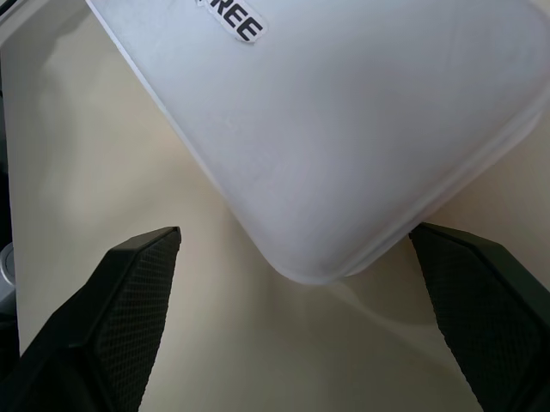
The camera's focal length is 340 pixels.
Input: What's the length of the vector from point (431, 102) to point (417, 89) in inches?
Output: About 0.2 inches.
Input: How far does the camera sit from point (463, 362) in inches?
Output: The camera is 2.9 inches from point (463, 362).
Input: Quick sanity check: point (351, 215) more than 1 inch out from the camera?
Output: yes
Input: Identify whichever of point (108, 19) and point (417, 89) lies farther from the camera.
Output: Point (108, 19) lies farther out.
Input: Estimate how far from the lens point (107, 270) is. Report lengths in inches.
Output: The camera is 2.6 inches from point (107, 270).
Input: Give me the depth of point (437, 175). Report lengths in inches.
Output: Roughly 3.0 inches from the viewpoint.
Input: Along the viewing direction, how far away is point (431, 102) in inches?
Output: Approximately 3.0 inches.
